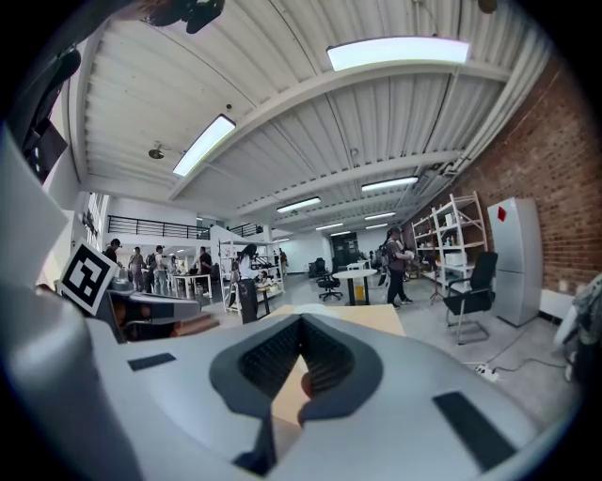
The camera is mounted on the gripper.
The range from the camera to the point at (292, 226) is 5.38m.
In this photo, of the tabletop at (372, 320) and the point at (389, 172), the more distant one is the point at (389, 172).
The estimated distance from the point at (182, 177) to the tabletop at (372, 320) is 3.21m.
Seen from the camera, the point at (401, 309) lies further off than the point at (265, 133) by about 0.66m.
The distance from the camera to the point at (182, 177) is 1.91m.
